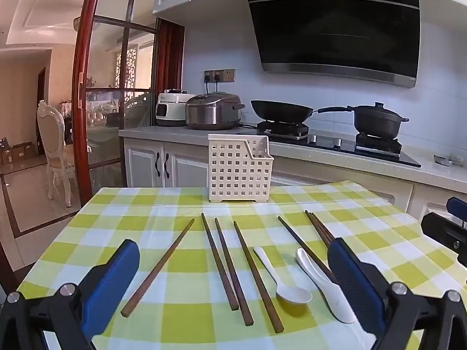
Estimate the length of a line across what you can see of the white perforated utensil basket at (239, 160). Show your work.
Actual span ≈ 14.2 cm
Edge pixels: (208, 167), (272, 167)
Span in pixels = 272 - 208 = 64 px
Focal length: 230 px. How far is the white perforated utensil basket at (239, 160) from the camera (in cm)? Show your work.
Distance from the camera = focal length · actual span / span in pixels = 230 · 14.2 / 64 = 51.0 cm
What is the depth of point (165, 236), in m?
0.378
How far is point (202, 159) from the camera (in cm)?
102.5
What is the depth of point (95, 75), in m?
1.174
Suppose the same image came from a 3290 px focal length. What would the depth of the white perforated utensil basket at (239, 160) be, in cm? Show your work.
Distance from the camera = focal length · actual span / span in pixels = 3290 · 14.2 / 64 = 730.0 cm
